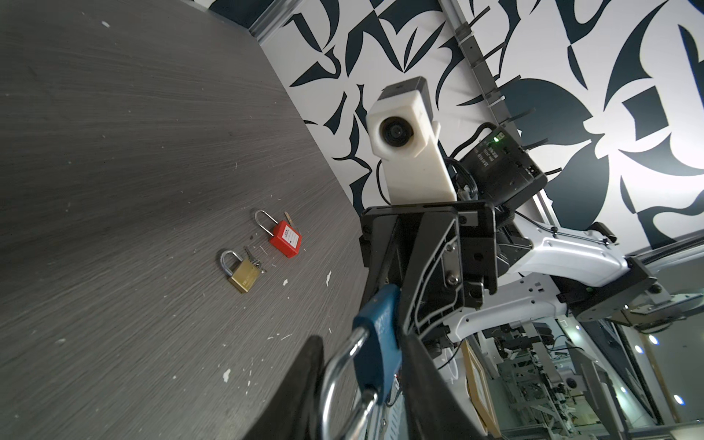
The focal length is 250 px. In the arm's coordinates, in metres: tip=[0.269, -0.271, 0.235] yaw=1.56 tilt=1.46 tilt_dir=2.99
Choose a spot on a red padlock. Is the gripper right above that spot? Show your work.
Red padlock: pixel (284, 239)
Going straight down, the gripper lands at: (357, 352)
Error right in the image ~ 0.067 m, ignoring height (the point only appears left of the landing spot because of the viewpoint)
Error up in the image ~ 0.243 m
Image right, in the arm's axes = (cos(yaw), sin(yaw)) = (cos(1.56), sin(1.56)) = (0.011, 1.000)
Image up, in the arm's axes = (-sin(yaw), cos(yaw)) = (-1.000, 0.011)
Move = error right * image right + error up * image up = 0.067 * (0.011, 1.000) + 0.243 * (-1.000, 0.011) = (-0.242, 0.070) m
Goal = tip + move = (0.269, -0.271) + (-0.242, 0.070) = (0.027, -0.201) m
Length of the move = sqrt((-0.242)**2 + 0.070**2) = 0.252 m
Lined up (within 0.02 m)? 0.252 >= 0.02, so no
